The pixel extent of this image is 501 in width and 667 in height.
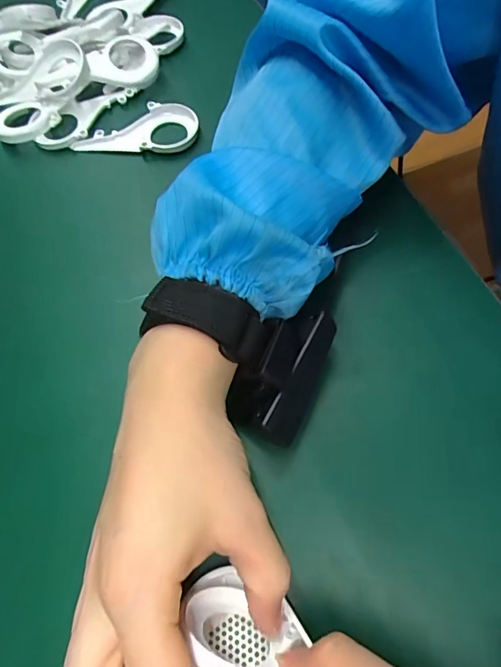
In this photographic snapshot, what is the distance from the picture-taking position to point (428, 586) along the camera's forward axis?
0.21 m

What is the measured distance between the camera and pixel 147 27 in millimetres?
385

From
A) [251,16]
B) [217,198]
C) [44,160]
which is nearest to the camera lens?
[217,198]

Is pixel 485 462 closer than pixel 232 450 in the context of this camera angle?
No

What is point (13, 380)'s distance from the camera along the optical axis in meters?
0.36

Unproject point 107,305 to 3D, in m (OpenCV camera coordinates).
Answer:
(-0.123, -0.024, 0.372)

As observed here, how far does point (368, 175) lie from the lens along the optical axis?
0.812 ft

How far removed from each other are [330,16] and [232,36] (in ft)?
0.92

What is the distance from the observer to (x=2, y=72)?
34.7cm

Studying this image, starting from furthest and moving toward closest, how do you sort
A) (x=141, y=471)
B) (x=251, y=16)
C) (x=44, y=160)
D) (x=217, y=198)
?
1. (x=251, y=16)
2. (x=44, y=160)
3. (x=217, y=198)
4. (x=141, y=471)

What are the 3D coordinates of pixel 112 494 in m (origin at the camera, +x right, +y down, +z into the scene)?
(-0.054, 0.064, 0.172)

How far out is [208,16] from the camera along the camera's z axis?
0.43 m

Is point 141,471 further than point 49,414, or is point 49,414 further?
point 49,414

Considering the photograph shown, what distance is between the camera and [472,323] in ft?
0.85

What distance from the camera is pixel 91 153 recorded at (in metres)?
0.33

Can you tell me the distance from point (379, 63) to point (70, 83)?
24.0cm

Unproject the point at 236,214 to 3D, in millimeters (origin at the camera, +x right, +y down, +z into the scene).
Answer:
(-6, -54, 195)

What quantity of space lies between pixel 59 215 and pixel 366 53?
0.26 metres

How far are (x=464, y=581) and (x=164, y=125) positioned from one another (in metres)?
0.36

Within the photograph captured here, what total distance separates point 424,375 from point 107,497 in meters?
0.18

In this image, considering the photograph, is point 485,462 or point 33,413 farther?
point 33,413

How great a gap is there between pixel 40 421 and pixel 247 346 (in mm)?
241

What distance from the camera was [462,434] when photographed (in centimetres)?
23.6
